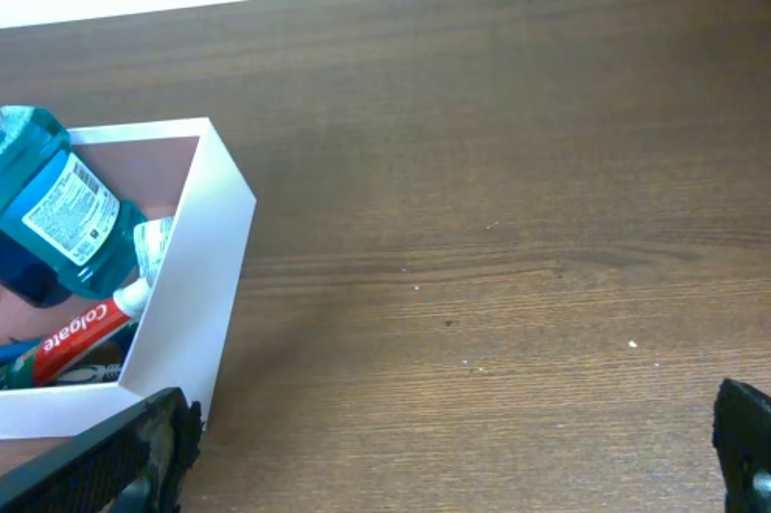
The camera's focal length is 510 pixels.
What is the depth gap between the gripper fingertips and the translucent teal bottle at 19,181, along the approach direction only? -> It's 0.214 metres.
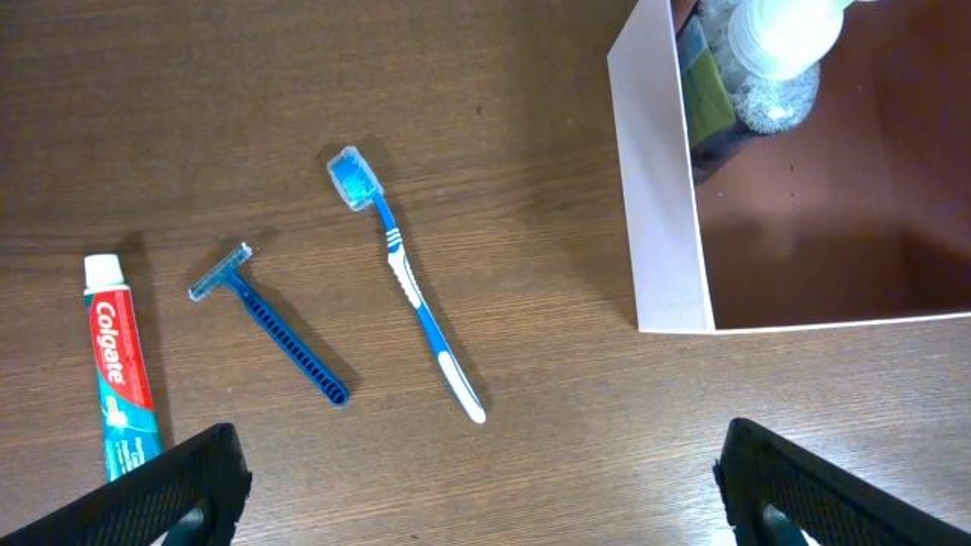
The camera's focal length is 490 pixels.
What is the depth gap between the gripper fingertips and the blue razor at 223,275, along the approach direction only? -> It's 0.196 metres.
